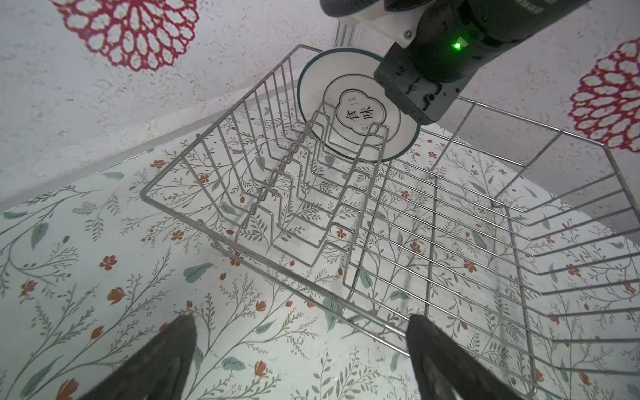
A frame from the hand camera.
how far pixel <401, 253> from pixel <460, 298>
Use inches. 3.3
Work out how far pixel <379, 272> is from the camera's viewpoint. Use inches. 11.9
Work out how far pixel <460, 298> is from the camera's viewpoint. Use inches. 12.0
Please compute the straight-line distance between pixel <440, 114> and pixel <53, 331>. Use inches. 15.9
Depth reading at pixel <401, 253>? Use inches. 12.7
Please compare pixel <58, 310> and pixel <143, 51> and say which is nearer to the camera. pixel <58, 310>
